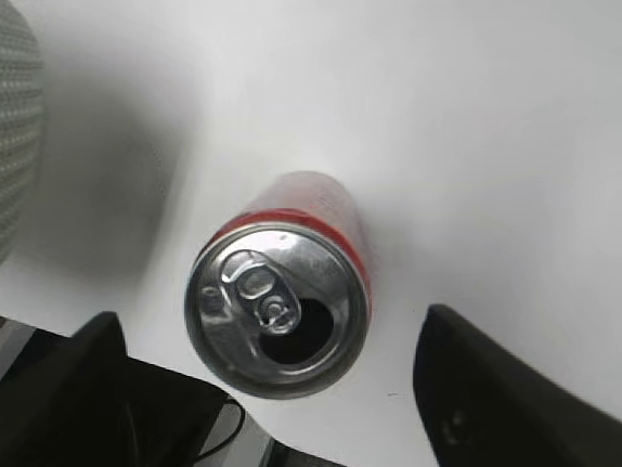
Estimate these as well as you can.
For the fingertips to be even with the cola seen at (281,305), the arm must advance 3 cm.
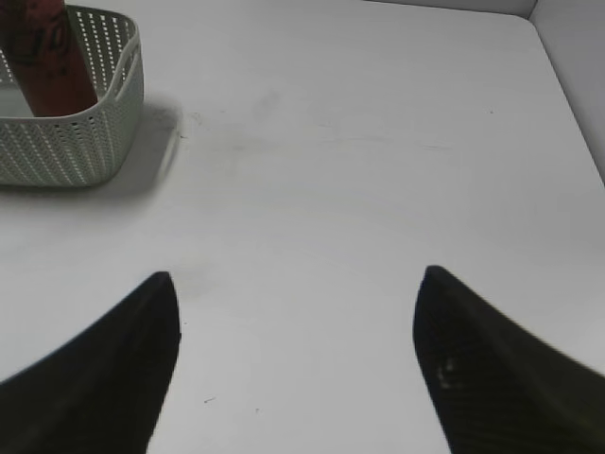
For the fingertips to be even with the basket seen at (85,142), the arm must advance 23 cm.
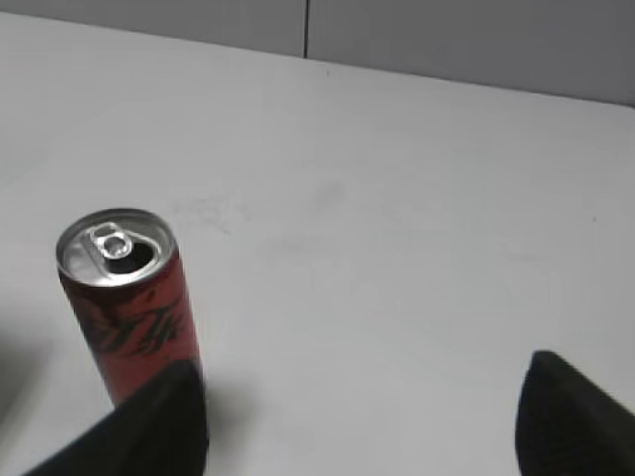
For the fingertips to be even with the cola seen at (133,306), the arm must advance 15 cm.
